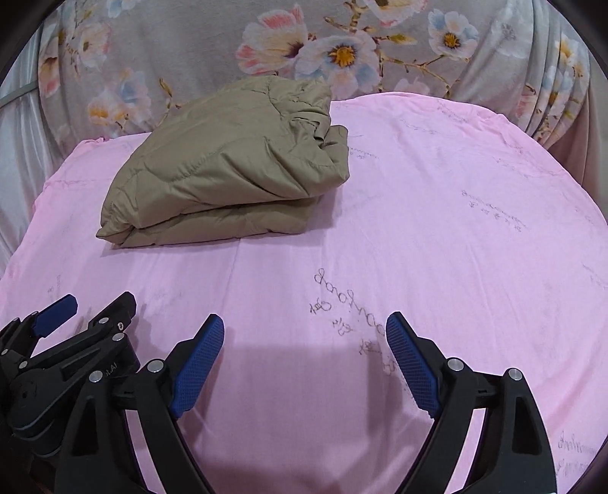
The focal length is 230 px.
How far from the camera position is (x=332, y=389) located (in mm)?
112

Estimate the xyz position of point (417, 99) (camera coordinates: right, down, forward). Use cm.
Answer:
(30.3, -42.4, 48.3)

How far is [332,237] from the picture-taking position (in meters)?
0.196

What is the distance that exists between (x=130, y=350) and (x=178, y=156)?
0.152 m

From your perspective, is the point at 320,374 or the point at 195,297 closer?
the point at 320,374

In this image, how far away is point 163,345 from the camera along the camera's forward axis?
132 mm

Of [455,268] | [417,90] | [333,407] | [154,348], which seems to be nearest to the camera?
[333,407]

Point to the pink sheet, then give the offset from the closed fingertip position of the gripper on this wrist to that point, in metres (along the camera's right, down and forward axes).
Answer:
(437,213), offset (0.132, -0.079, 0.079)

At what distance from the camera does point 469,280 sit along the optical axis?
0.490ft

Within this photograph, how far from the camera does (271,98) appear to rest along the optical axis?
25.3 centimetres

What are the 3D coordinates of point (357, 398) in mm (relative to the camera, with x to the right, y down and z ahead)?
(27, 76, 106)

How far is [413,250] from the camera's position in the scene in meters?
0.177

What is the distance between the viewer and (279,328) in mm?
141

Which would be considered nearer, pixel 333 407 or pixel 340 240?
pixel 333 407

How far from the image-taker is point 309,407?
0.105 m

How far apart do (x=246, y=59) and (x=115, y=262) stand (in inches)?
21.07

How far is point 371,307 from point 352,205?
0.116 m

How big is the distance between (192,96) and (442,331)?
2.312ft
